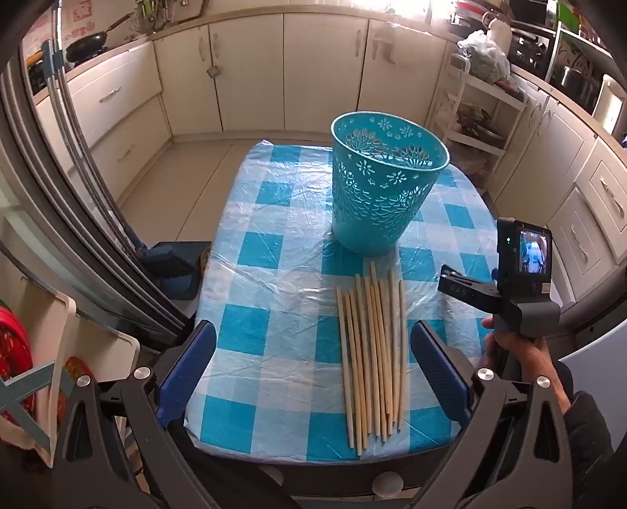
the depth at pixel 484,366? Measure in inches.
8.7 inches.
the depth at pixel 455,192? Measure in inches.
16.5 inches.
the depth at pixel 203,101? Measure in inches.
40.5 inches.
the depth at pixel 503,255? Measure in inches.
7.6 inches.
